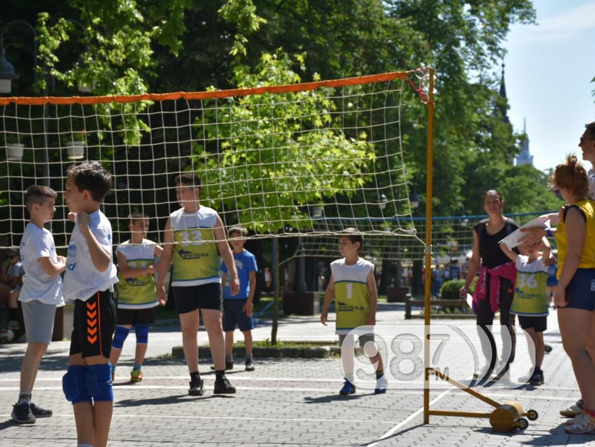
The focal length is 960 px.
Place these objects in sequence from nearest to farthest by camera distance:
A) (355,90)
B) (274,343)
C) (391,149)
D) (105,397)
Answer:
(105,397), (274,343), (355,90), (391,149)

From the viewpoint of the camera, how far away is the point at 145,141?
85.7 feet

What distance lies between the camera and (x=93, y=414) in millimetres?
5561

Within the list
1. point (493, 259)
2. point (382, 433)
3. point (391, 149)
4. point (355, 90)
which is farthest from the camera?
point (391, 149)

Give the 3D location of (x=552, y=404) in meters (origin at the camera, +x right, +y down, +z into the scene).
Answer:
(2.23, 1.58, 8.42)

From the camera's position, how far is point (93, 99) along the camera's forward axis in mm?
8371

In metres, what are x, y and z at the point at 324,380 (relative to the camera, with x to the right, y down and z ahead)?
(0.30, 1.74, 10.62)

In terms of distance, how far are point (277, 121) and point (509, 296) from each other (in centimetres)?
658

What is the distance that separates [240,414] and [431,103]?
2940 mm

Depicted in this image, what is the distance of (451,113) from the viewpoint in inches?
1378

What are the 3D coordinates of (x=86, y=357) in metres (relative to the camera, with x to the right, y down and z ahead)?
(-1.24, 0.79, 5.62)

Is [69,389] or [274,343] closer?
[69,389]

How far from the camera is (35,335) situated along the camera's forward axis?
25.2 feet

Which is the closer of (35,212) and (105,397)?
(105,397)

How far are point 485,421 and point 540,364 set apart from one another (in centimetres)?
275

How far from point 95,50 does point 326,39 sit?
37.1ft

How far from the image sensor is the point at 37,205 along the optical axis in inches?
300

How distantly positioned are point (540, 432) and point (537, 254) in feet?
13.1

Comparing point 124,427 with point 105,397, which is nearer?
point 105,397

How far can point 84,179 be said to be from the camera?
5674mm

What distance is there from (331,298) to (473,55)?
27034 millimetres

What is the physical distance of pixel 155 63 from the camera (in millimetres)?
20467

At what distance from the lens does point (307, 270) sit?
1770 inches
